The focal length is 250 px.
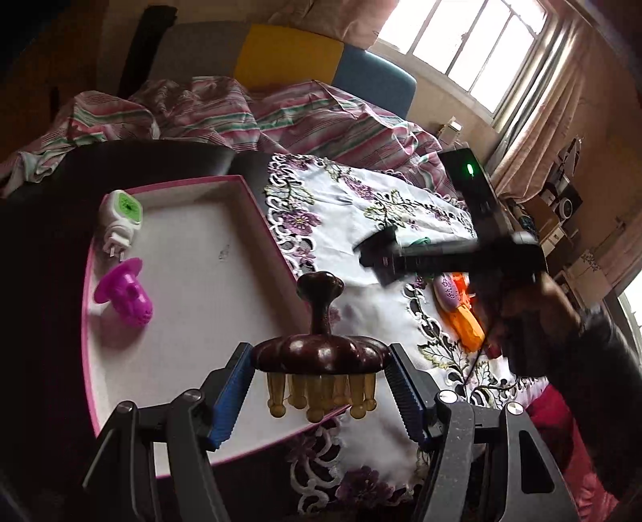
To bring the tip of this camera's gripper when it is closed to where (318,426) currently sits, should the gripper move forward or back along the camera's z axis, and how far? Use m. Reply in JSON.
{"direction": "forward", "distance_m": 0.043}

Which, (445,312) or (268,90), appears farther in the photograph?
(268,90)

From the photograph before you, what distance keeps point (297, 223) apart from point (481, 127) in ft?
5.652

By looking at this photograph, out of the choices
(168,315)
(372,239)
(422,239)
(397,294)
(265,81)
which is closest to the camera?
(168,315)

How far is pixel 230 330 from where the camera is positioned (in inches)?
7.90

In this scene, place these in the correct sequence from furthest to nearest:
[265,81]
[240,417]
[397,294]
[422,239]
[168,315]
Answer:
[265,81] → [422,239] → [397,294] → [168,315] → [240,417]

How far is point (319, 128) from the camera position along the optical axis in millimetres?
608

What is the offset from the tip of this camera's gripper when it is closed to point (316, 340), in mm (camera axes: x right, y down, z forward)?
(-1, -12, -38)

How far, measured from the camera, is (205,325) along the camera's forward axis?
195mm

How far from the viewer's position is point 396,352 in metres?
0.099

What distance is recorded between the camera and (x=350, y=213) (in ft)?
1.292

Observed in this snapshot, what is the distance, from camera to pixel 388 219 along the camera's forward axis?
1.426 feet

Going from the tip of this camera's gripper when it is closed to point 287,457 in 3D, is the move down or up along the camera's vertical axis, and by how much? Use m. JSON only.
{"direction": "down", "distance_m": 0.100}

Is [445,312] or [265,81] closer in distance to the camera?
[445,312]

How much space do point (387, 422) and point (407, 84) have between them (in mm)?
1215

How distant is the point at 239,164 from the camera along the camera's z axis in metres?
0.391

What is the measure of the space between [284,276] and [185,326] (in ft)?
0.338

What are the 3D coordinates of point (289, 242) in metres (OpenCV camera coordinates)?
(-0.036, -0.047, 0.299)

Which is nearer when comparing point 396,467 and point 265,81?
point 396,467

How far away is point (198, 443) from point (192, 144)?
1.726 feet

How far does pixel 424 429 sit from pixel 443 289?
30.9cm

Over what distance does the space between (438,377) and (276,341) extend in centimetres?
23.1

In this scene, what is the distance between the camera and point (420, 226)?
0.471 m

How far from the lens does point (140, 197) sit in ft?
0.771

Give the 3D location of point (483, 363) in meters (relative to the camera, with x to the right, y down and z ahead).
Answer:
(0.239, 0.120, 0.287)

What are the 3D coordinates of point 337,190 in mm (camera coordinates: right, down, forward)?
(34, -164, 429)

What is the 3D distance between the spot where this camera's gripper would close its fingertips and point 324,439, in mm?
100
